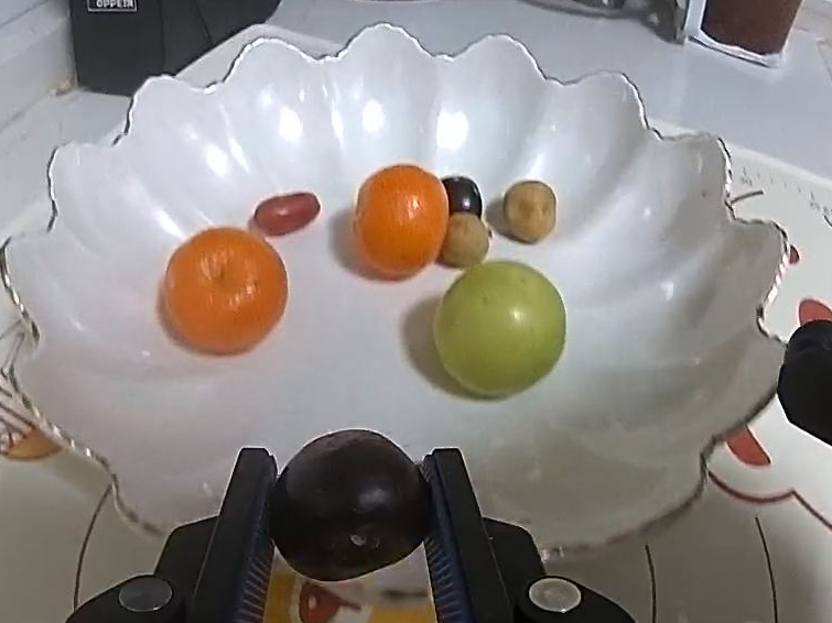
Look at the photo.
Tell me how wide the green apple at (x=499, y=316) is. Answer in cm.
Roughly 4.8 centimeters.

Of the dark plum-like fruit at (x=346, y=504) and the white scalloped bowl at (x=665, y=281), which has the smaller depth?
The dark plum-like fruit.

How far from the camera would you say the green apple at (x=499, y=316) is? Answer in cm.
Roughly 22.3 centimeters.

